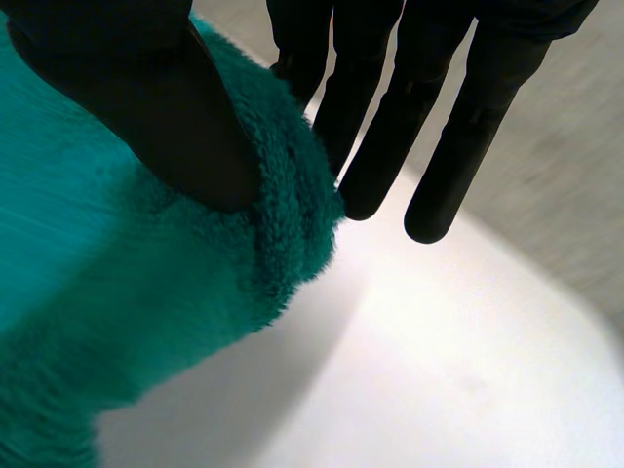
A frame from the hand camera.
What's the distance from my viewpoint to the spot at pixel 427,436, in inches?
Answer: Its depth is about 9.5 in.
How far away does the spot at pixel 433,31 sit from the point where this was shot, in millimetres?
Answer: It's roughly 112 mm from the lens.
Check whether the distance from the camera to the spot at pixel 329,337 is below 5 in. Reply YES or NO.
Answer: NO
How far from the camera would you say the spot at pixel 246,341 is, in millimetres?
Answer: I'd estimate 227 mm.
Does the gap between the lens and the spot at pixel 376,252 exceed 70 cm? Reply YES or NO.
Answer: NO
